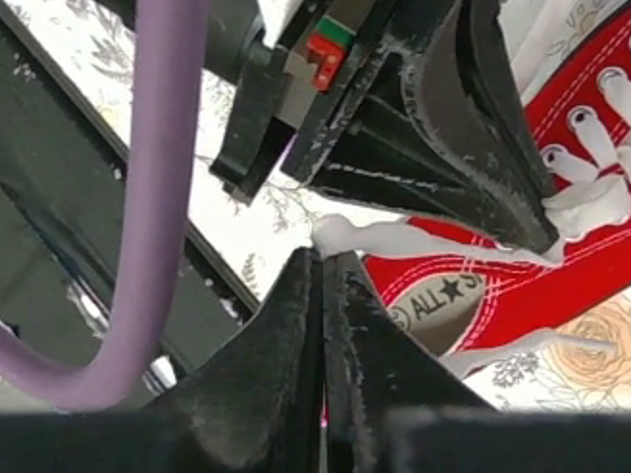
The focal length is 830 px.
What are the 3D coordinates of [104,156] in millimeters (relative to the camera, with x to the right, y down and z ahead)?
(-107, -41, 422)

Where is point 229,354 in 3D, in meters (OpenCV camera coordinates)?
(-0.010, 0.013, 0.097)

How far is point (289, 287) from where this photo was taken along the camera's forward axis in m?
0.119

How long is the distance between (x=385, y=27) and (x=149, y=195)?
9.2 cm

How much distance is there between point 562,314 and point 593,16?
116 millimetres

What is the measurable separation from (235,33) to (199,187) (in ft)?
0.698

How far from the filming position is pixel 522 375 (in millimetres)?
362

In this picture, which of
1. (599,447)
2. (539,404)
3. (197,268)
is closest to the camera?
(599,447)

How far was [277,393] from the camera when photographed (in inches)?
3.29

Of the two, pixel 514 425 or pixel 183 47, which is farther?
pixel 183 47

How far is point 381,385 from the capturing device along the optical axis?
0.278ft

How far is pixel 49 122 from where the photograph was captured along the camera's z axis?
1.410ft

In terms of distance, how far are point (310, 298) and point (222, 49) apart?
0.106 metres

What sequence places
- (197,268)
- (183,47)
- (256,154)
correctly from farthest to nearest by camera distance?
(197,268) > (256,154) > (183,47)

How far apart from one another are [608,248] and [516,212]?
64 mm

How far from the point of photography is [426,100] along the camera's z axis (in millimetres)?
190

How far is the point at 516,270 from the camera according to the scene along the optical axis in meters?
0.289

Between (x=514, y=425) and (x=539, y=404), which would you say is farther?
(x=539, y=404)

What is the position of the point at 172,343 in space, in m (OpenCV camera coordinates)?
(-0.073, 0.053, 0.430)

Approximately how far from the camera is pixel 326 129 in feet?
0.709

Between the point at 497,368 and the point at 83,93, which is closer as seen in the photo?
the point at 497,368

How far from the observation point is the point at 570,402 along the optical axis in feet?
1.169

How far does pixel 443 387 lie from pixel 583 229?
211 millimetres
